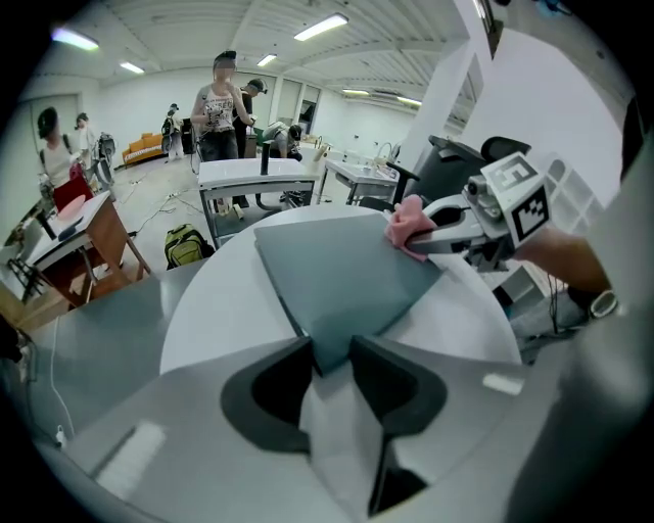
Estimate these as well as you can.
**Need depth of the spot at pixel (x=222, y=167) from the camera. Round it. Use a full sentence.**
The camera's distance to the spot at pixel (x=222, y=167) comes out to 75 centimeters.

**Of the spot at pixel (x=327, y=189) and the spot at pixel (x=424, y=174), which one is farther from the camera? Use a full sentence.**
Comparing how far the spot at pixel (x=424, y=174) and the spot at pixel (x=327, y=189) are from the camera, the farther is the spot at pixel (x=327, y=189).

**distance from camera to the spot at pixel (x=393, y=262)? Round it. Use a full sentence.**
The camera's distance to the spot at pixel (x=393, y=262) comes out to 19 centimeters.

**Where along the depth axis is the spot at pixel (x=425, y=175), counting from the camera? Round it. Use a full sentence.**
The spot at pixel (x=425, y=175) lies at roughly 100 centimeters from the camera.

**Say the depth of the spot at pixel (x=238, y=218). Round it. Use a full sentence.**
From where the picture was taken, the spot at pixel (x=238, y=218) is about 102 centimeters away.

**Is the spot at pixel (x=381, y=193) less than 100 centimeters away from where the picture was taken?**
no

